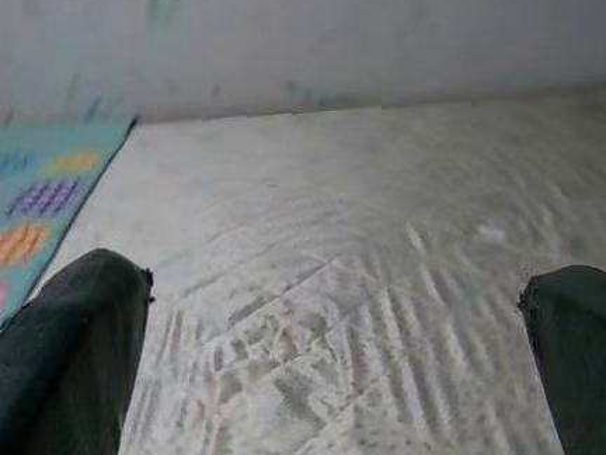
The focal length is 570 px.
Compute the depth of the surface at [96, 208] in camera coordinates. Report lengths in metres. 0.979 m.
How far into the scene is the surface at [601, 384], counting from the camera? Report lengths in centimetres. 8.0 cm.
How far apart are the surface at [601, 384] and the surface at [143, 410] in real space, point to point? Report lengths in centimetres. 54.3 cm.
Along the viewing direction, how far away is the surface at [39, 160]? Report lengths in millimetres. 1184 mm.
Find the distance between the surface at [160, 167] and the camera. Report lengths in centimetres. 112.7 cm.
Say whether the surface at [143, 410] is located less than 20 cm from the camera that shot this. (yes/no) No.
